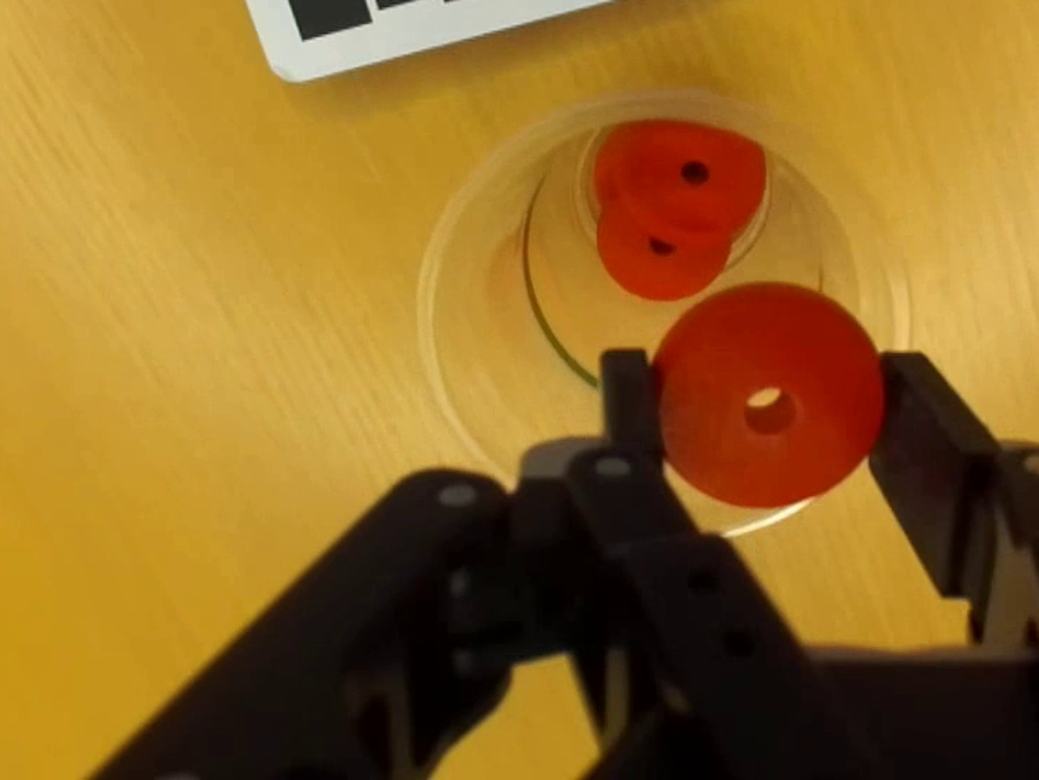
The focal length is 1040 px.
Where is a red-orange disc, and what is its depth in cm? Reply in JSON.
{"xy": [766, 356], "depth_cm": 15.7}
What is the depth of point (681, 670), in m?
0.085
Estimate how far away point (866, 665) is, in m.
0.096
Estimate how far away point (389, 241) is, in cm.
31.7
